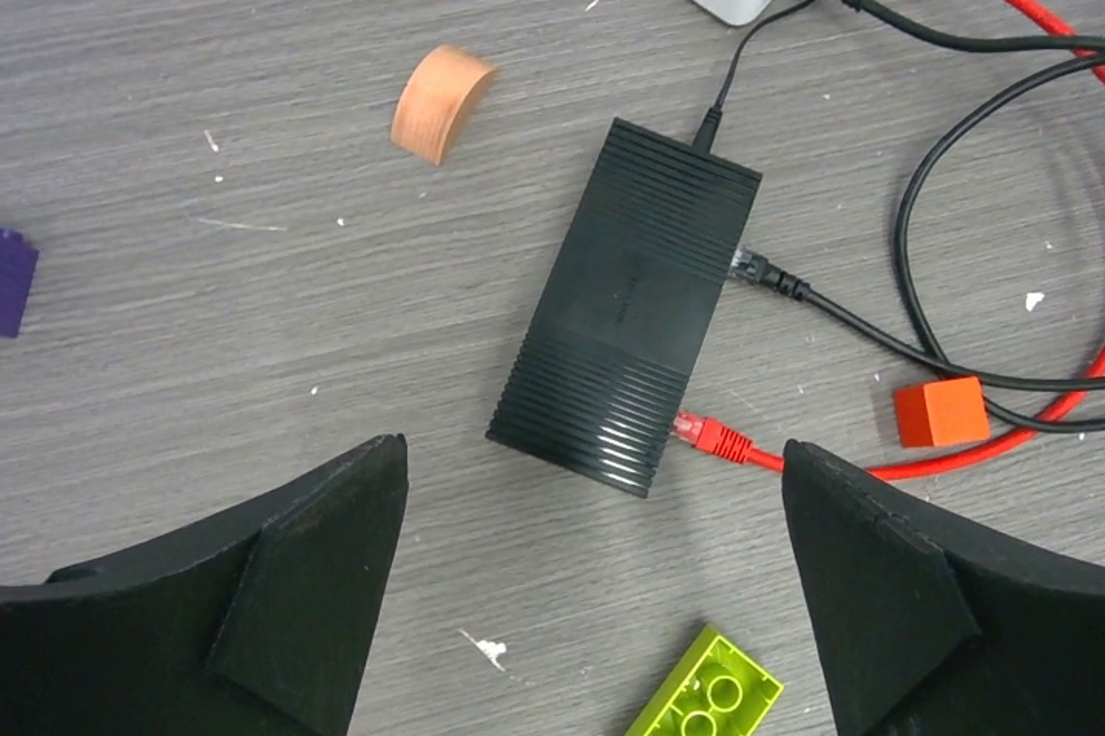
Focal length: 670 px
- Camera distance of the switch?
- It's about 25.9 cm away.
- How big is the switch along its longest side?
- 13.6 cm.
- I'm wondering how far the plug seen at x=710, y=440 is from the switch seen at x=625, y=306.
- About 6.2 cm.
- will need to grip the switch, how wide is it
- 6.4 cm, roughly.
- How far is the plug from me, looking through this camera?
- Roughly 26.3 cm.
